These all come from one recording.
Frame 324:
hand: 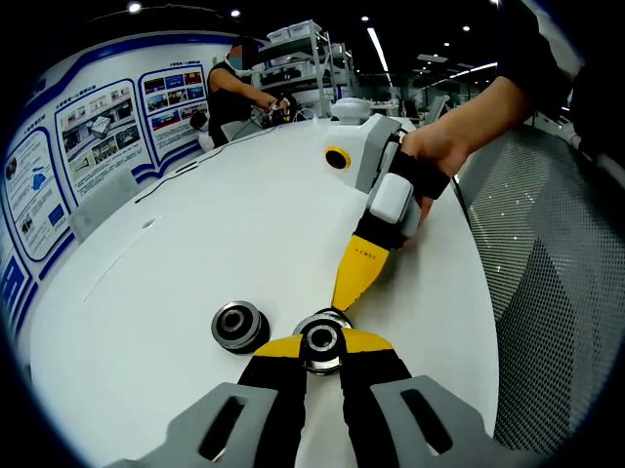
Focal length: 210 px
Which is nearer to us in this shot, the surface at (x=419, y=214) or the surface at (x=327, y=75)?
surface at (x=419, y=214)
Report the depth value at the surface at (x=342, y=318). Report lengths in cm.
13.4
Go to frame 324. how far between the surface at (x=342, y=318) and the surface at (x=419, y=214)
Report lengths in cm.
9.8
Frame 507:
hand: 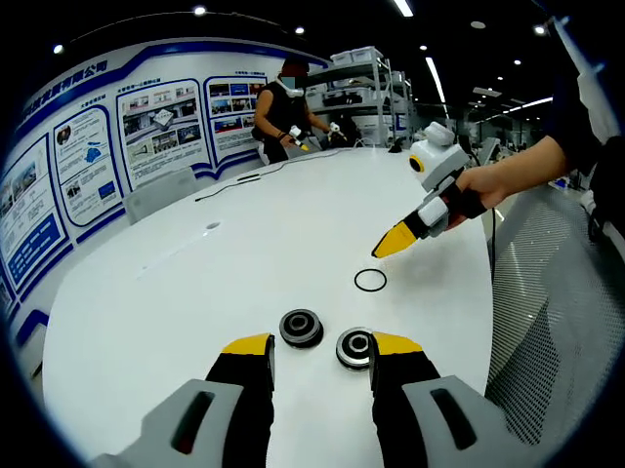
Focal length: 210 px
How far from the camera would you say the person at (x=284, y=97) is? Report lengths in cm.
127.4
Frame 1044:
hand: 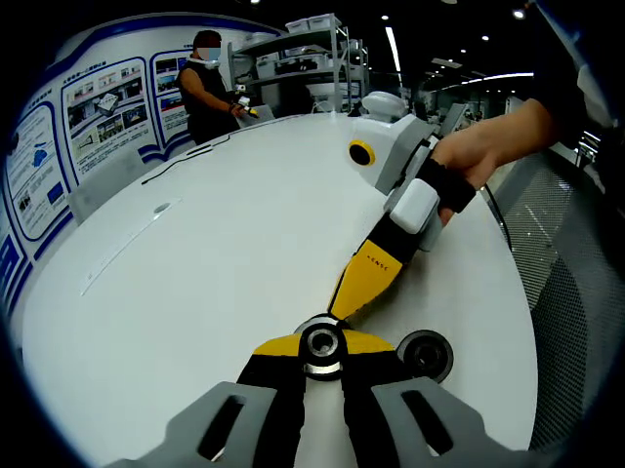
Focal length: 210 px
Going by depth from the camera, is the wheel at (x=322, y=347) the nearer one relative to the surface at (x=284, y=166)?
yes
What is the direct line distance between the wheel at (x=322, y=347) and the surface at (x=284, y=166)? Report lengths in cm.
38.6
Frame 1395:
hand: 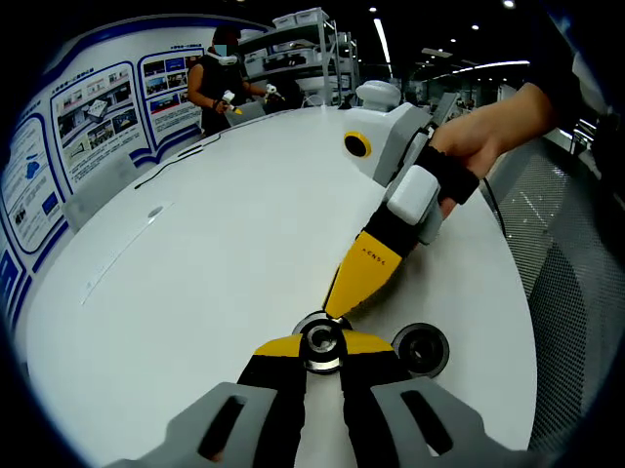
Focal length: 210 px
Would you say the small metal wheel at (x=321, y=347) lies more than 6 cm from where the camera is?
yes
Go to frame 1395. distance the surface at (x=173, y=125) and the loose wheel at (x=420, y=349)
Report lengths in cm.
252.3
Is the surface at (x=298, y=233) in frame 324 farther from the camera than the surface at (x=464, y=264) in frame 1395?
yes
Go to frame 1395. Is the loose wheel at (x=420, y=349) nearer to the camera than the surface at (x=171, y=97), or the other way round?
loose wheel at (x=420, y=349)
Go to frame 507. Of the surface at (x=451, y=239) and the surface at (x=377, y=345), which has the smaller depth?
surface at (x=377, y=345)
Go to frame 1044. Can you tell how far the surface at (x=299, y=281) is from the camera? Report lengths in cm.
18.1
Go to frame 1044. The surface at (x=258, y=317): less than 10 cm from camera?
no
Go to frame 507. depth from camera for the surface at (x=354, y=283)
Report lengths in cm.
26.1
